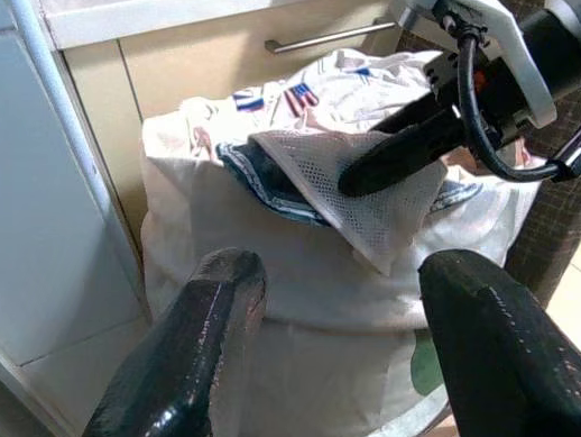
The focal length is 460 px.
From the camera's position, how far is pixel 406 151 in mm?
255

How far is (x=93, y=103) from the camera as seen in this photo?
55.8 cm

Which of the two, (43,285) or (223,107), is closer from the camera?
(43,285)

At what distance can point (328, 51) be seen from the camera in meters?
0.67

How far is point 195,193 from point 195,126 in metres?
0.19

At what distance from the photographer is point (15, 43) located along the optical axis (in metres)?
0.28

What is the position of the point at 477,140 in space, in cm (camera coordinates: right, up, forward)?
(7.8, 3.2, 19.0)

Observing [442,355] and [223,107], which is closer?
[442,355]

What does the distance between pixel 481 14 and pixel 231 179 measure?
17.7 cm

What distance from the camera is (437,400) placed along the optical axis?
458 mm

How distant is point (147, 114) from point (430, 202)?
1.414 ft

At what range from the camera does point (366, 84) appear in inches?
21.41

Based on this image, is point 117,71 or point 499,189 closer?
point 499,189

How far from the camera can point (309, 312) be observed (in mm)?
338

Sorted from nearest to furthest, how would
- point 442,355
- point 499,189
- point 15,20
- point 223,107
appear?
point 442,355
point 15,20
point 499,189
point 223,107

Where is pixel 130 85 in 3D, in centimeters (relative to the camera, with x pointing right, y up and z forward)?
(-19.7, 16.3, 56.7)

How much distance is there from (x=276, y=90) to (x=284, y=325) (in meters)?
0.32

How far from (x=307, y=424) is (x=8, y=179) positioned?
1.057 ft

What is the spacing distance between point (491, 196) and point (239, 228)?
208 millimetres

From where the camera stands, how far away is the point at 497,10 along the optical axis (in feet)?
0.68

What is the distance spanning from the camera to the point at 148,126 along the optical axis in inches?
16.34

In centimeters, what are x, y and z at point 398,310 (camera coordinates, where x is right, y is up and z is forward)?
(8.4, -7.2, 35.1)

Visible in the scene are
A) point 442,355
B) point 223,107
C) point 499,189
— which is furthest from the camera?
point 223,107
